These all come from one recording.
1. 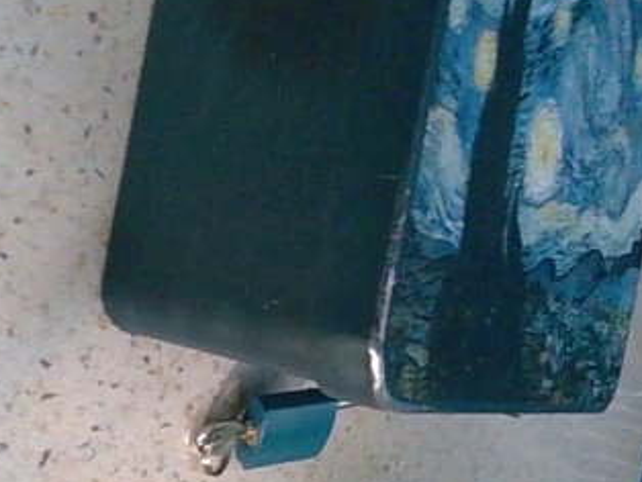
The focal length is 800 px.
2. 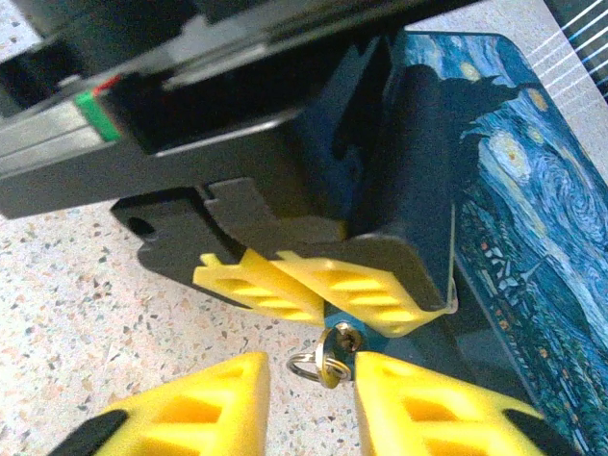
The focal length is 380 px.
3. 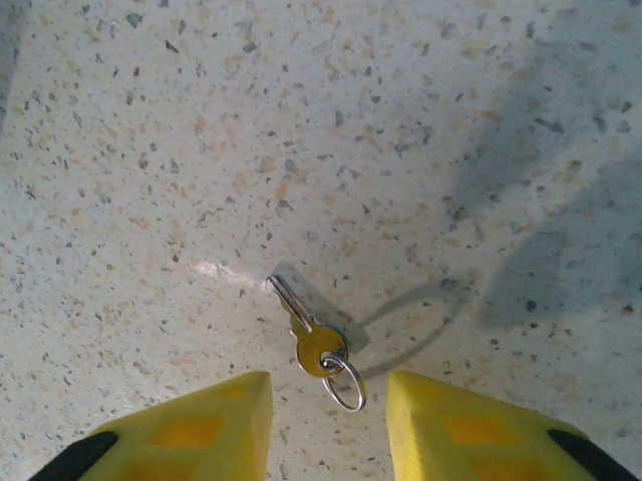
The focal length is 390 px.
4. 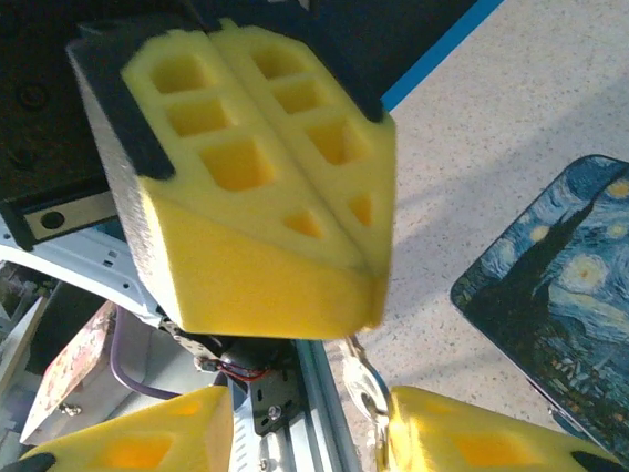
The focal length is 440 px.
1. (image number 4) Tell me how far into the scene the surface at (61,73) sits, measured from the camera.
9.5 cm
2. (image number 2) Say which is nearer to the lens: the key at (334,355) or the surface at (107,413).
The surface at (107,413)
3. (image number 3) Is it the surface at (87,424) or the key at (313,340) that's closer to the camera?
The key at (313,340)
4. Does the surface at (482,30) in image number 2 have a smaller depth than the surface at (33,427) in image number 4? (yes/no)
Yes
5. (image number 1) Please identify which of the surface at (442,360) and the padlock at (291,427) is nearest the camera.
The surface at (442,360)
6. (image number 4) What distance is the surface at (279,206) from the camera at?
6.8 cm
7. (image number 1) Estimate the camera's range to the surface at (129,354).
18.9 cm
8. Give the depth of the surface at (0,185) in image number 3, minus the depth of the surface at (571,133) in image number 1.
-7.9 cm
